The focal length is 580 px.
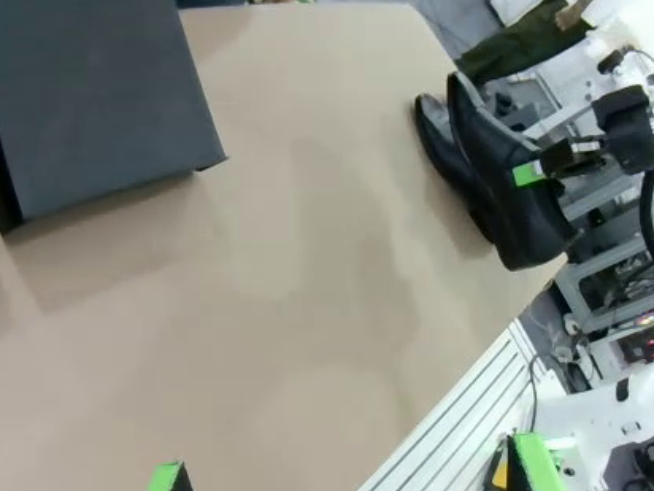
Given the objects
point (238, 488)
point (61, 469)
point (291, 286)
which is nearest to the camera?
point (61, 469)

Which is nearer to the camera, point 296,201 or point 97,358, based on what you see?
point 97,358

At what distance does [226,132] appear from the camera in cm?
65.4

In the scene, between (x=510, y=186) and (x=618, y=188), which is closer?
(x=510, y=186)

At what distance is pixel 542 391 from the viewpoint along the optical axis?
1.04 m

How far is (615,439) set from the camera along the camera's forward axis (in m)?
0.86

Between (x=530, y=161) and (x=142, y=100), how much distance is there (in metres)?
0.43

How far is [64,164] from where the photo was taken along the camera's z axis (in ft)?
1.43

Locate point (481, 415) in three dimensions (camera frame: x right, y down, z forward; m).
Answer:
(0.264, 0.287, 0.931)

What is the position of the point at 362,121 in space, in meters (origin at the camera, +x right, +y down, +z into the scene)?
(0.051, -0.180, 0.825)

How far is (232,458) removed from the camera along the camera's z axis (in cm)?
49.5

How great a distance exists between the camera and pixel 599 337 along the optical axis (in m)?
2.80

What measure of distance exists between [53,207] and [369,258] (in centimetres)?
39.9

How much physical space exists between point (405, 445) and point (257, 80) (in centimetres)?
54.9

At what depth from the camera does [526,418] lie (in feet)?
3.27

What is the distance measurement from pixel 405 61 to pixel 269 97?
0.35 metres

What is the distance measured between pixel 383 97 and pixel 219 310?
48.1cm

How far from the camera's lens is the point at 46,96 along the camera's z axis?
432 mm

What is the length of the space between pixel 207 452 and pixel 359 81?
0.59 metres

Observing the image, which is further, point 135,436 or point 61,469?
point 135,436

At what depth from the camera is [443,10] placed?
346.7cm

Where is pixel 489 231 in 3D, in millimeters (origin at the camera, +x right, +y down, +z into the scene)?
(257, -25, 892)

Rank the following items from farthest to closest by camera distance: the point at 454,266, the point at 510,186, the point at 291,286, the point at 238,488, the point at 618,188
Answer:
the point at 618,188 > the point at 454,266 > the point at 510,186 > the point at 291,286 > the point at 238,488
